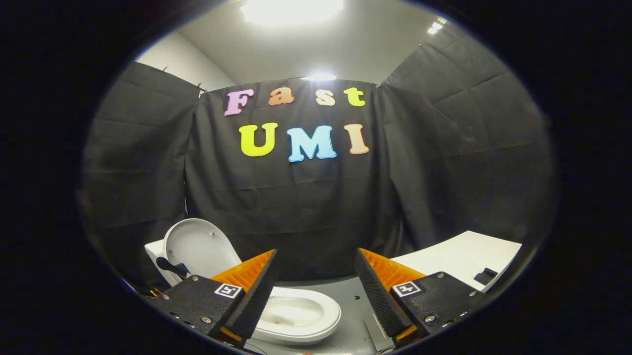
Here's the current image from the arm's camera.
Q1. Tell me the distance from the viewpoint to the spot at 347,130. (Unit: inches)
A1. 48.3 inches

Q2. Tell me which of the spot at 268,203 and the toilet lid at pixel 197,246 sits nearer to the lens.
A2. the toilet lid at pixel 197,246

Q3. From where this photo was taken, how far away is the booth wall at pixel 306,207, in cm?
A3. 109.8 centimetres

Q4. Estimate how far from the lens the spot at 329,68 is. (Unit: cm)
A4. 236.8 centimetres

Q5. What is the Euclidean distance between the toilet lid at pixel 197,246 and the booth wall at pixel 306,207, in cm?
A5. 78.6 centimetres

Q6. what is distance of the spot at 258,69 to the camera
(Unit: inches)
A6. 87.5 inches

